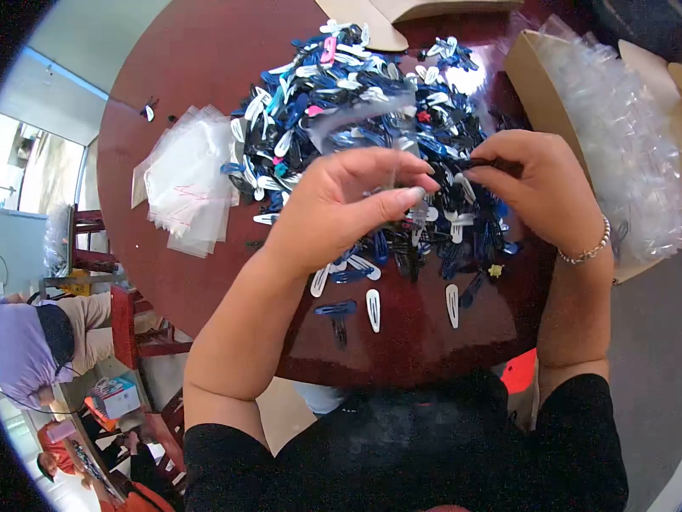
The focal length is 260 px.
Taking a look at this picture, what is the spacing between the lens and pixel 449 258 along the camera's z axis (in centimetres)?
26.4

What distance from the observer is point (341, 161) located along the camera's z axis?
6.92 inches

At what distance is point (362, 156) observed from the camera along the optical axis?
17.6 cm

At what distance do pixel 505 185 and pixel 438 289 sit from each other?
14.2cm

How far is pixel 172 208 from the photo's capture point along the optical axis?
1.016ft

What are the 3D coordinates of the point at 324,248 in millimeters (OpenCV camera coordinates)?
(-11, -5, 176)

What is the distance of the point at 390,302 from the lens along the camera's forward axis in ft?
0.91

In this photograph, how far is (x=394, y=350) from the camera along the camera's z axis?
0.918 feet

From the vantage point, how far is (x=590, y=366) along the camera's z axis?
0.545 ft

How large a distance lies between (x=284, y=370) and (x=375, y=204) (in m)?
0.26

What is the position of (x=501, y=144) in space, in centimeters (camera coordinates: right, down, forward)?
(11.5, -8.3, 15.4)

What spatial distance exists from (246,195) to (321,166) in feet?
0.52

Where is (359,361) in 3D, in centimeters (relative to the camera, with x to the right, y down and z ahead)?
(1.9, 12.2, 28.8)

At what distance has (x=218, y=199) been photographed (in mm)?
306

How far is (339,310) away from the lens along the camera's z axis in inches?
11.15
